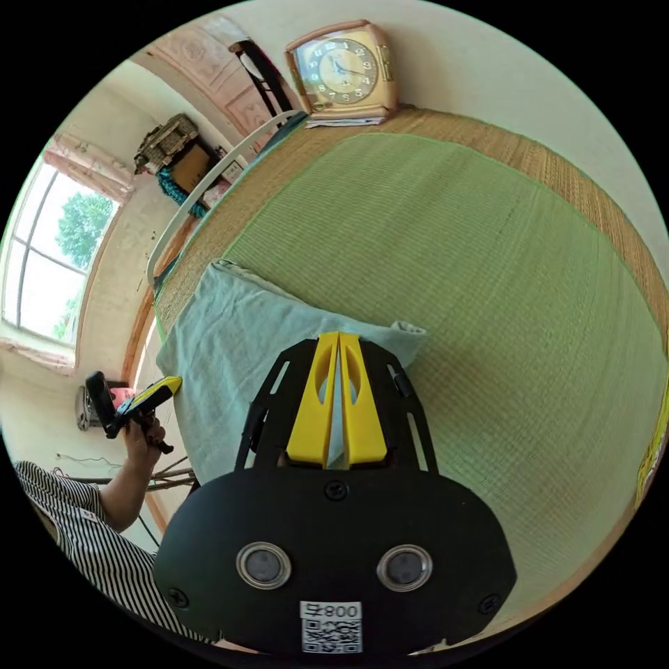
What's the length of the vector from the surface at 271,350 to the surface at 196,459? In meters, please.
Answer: 0.248 m
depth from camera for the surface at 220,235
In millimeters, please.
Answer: 408 mm
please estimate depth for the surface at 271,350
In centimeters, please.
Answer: 23.6 cm
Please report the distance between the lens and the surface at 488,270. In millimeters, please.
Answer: 181 mm
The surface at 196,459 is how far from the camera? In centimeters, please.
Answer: 24.4 cm
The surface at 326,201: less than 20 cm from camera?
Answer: no
